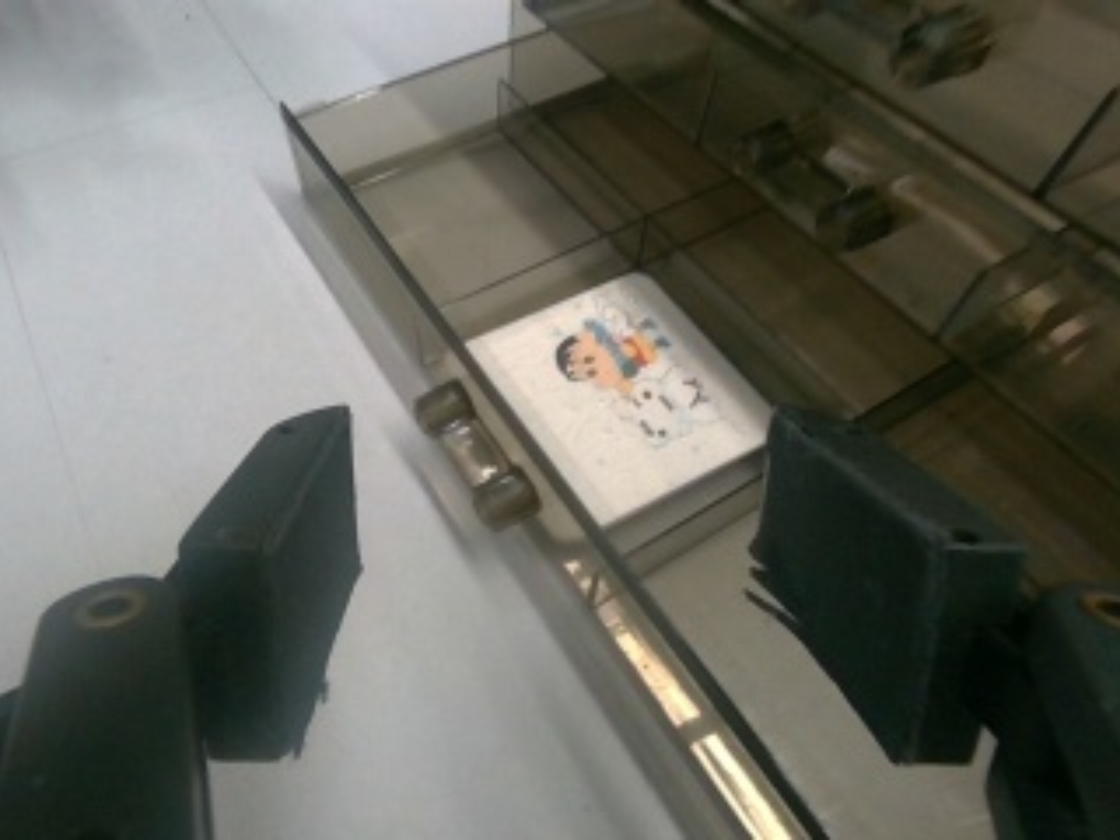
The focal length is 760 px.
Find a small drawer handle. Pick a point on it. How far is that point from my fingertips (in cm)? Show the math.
Where the fingertips would meet: pixel (552, 463), depth ≈ 11.2 cm
Small drawer handle: pixel (505, 498), depth ≈ 14.9 cm
Forward = object depth - fingertip depth = 14.9 - 11.2 = 3.7 cm
Right of the fingertips ≈ -0.6 cm
Down from the fingertips ≈ 0.9 cm
Distance = √(forward² + right² + down²) = √(3.7² + (-0.6)² + 0.9²) = 3.9 cm
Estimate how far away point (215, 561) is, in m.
0.066
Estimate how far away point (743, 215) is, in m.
0.170
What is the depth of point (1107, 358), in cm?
11.8
